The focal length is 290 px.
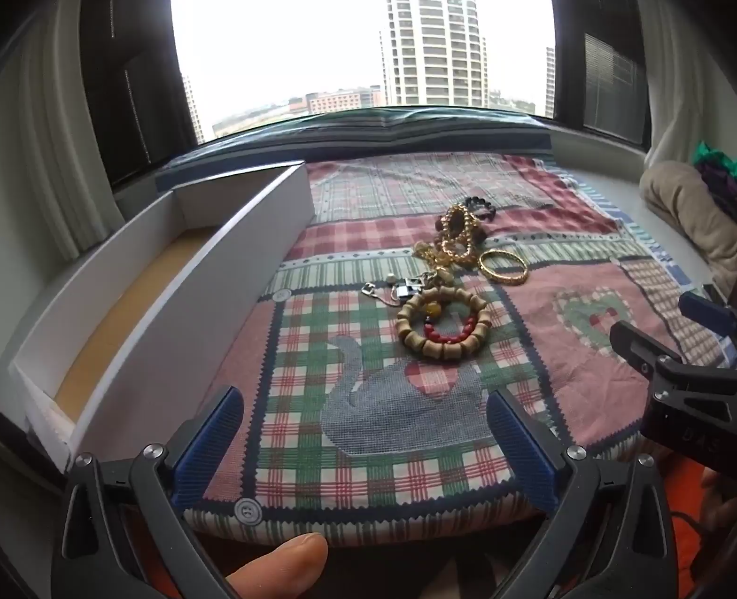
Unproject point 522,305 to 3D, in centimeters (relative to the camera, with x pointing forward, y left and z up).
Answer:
(27.9, -16.4, -0.5)

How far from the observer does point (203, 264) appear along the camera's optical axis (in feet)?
0.740

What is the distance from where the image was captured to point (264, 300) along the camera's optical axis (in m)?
0.324

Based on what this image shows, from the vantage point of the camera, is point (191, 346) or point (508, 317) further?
point (508, 317)

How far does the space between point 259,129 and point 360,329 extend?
0.740 meters

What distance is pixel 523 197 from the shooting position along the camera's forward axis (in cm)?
47.4

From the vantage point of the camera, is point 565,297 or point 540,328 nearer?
point 540,328

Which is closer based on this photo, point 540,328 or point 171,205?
point 540,328

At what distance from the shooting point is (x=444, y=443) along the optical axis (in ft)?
0.610

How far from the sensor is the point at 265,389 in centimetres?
23.4

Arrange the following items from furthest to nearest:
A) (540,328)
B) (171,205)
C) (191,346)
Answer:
(171,205) > (540,328) > (191,346)

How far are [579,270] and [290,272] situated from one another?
0.385m

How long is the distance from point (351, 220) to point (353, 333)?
0.236 meters

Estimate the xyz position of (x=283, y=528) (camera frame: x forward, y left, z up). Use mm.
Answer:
(147, 58, -157)

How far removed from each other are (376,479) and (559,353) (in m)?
0.198

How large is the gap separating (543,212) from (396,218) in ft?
0.898

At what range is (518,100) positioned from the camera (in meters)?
0.711

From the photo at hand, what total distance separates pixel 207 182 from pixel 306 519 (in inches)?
20.92

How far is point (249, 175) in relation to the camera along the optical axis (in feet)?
1.395

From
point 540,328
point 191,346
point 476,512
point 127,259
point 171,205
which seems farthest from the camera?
point 171,205

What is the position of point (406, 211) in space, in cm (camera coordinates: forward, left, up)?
(45.9, -6.3, 14.5)

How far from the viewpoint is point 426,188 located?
0.527 m

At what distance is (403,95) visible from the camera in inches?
28.45
